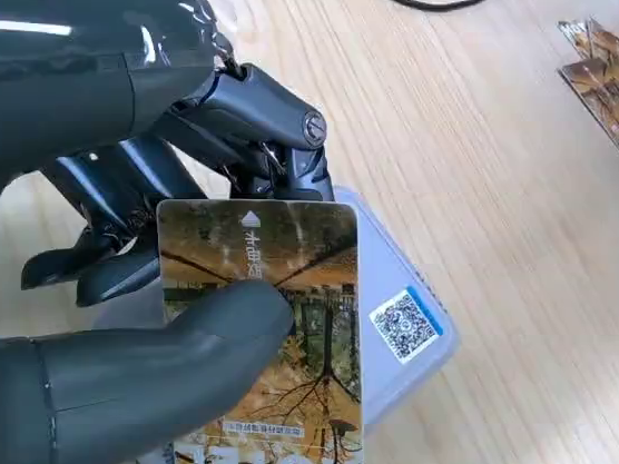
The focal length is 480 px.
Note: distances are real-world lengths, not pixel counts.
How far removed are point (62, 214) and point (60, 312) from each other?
0.039 meters

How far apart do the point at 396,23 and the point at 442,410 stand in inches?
9.30

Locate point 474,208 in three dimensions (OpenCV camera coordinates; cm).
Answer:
(8.9, -1.3, 26.4)

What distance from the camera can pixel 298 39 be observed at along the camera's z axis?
0.267m

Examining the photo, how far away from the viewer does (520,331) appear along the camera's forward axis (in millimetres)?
239

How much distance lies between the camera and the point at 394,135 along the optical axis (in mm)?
264

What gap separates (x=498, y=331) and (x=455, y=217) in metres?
0.061

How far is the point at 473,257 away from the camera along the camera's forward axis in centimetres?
24.9

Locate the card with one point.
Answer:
(320, 345)

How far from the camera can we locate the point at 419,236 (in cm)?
23.9

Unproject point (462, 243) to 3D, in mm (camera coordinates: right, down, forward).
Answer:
(78, 6, 249)

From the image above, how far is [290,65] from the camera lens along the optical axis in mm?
256

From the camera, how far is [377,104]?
10.61 inches

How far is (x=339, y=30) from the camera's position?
11.21 inches
